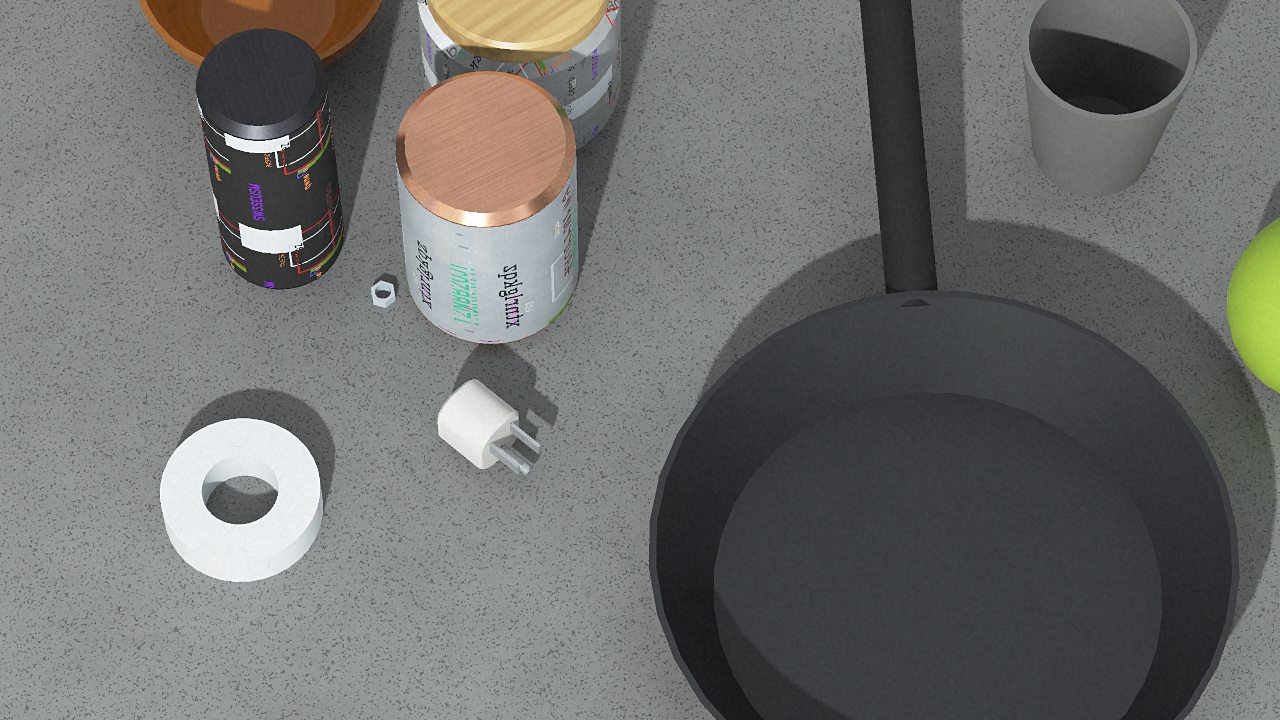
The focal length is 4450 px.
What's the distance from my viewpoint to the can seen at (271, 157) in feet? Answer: 5.9 feet.
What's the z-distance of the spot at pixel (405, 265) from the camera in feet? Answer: 6.2 feet.
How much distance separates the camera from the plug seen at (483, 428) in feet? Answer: 6.1 feet.
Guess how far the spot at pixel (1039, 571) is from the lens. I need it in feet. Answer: 6.1 feet.
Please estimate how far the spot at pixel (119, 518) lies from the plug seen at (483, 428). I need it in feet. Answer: 0.5 feet.
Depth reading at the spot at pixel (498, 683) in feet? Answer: 6.0 feet.
